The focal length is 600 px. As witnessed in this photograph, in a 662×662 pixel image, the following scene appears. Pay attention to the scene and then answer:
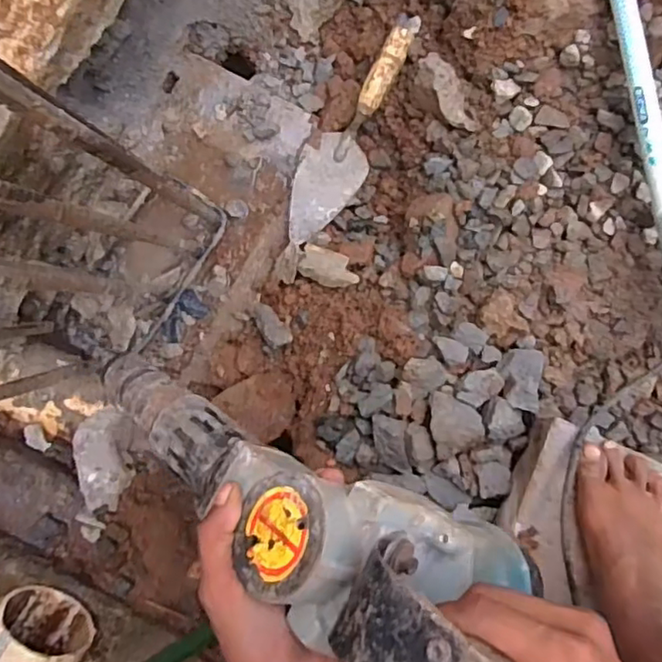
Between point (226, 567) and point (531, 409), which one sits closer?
point (226, 567)

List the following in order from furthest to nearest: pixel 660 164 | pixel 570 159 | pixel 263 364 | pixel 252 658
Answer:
1. pixel 263 364
2. pixel 570 159
3. pixel 660 164
4. pixel 252 658

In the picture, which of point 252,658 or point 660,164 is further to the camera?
point 660,164

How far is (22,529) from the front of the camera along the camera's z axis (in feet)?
2.286

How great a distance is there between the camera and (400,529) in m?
0.367

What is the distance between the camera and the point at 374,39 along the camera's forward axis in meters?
0.773

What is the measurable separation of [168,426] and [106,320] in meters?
0.403

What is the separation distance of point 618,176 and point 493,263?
0.182m

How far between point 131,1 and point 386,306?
0.506 m

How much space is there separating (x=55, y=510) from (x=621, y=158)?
0.750m

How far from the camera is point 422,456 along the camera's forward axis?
65.8 centimetres

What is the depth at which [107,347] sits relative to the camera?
0.829m

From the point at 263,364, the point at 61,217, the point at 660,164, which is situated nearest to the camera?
the point at 61,217

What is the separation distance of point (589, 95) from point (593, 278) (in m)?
0.220

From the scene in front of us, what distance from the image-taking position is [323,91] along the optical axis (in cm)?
79.0

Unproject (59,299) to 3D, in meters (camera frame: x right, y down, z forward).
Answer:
(-0.343, -0.048, 0.815)

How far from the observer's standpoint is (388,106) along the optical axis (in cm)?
76.2

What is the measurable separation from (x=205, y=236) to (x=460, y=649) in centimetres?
63.6

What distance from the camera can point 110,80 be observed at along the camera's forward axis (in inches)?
30.97

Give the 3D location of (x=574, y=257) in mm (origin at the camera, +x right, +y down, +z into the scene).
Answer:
(300, -92, 697)

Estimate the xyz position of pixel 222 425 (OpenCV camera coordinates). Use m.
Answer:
(-0.073, 0.063, 0.442)

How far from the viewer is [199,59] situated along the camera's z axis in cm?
81.4

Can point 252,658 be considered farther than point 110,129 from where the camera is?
No
